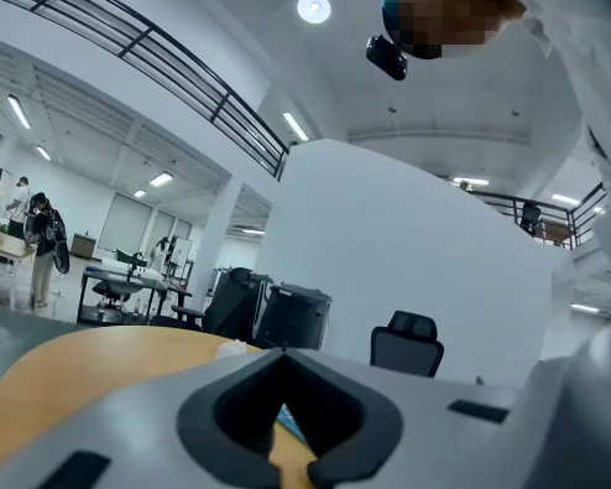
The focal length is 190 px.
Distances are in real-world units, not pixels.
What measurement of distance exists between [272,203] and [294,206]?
0.50 m

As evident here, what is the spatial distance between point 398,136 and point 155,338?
245.13 inches

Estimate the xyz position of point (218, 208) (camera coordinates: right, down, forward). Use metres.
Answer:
(-1.150, -0.492, 2.309)

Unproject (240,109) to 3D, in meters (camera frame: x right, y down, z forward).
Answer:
(-0.982, -2.172, 2.533)

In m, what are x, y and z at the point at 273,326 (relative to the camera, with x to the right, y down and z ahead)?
(-0.282, 0.750, 1.595)

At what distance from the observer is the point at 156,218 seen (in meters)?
4.45

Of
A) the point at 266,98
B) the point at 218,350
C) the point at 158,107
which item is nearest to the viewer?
the point at 218,350

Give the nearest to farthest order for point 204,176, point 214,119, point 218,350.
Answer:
1. point 218,350
2. point 214,119
3. point 204,176

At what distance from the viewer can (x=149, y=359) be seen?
39.3cm

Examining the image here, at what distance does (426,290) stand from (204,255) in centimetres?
257.8

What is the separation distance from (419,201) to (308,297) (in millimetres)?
1679

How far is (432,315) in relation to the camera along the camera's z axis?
163.1 cm

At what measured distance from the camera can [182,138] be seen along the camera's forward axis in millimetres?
1701

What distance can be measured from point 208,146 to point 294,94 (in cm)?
256.5

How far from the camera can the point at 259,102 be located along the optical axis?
2.90 meters

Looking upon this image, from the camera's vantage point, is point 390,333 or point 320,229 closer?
point 390,333

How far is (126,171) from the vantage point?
289.9cm

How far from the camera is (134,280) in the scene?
62.44 inches

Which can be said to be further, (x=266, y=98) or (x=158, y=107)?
(x=266, y=98)

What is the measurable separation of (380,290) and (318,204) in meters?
1.42

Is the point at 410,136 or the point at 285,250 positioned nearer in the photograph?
the point at 285,250

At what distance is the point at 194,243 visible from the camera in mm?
5070

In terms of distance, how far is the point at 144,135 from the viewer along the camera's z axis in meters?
1.94
